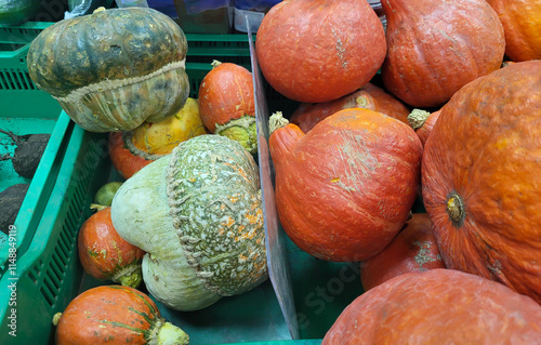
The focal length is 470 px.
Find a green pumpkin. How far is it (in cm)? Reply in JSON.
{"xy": [196, 223], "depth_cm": 58.7}
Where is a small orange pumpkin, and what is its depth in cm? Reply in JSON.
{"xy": [229, 104], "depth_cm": 74.8}
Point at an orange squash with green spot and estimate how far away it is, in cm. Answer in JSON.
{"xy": [345, 183], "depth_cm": 51.4}
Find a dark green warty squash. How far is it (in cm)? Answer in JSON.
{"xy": [114, 68], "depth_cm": 63.6}
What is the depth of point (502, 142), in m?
0.41
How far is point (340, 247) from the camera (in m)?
0.54
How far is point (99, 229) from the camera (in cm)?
69.0
